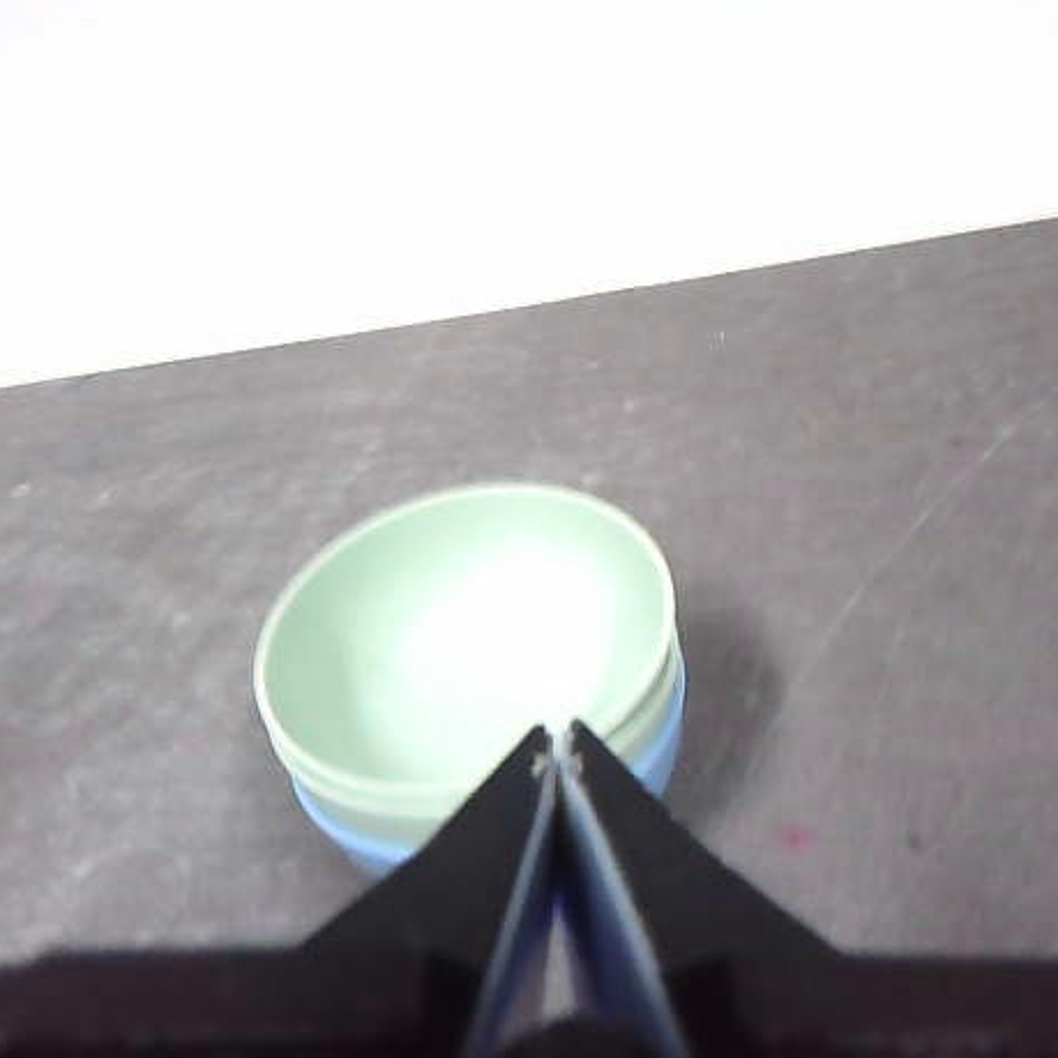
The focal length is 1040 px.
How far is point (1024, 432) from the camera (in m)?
0.508
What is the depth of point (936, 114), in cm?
68.7
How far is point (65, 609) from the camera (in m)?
0.565
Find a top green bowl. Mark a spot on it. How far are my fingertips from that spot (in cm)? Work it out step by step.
Where the fingertips would meet: pixel (559, 750), depth ≈ 13.4 cm
Top green bowl: pixel (469, 637), depth ≈ 40.0 cm
Forward = object depth − fingertip depth = 40.0 − 13.4 = 26.6 cm
Right of the fingertips ≈ -3.5 cm
Down from the fingertips ≈ 0.8 cm
Straight-line distance = √(forward² + right² + down²) = √(26.6² + (-3.5)² + 0.8²) = 26.8 cm
